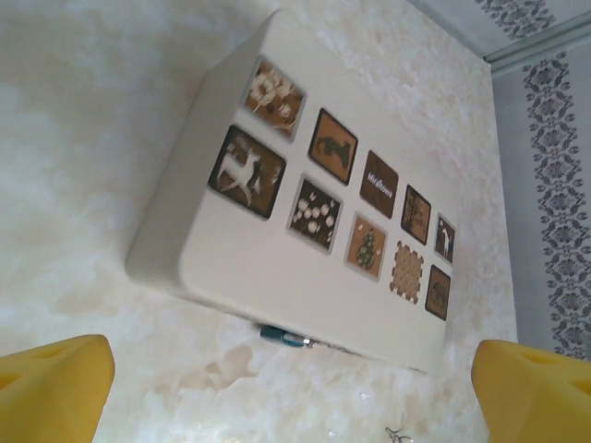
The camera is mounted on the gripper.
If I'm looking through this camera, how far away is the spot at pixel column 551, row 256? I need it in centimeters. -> 66.2 cm
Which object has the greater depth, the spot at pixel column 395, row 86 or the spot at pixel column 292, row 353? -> The spot at pixel column 395, row 86
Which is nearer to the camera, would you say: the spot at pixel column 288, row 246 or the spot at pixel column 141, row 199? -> The spot at pixel column 288, row 246
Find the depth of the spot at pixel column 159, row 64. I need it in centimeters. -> 25.2 cm
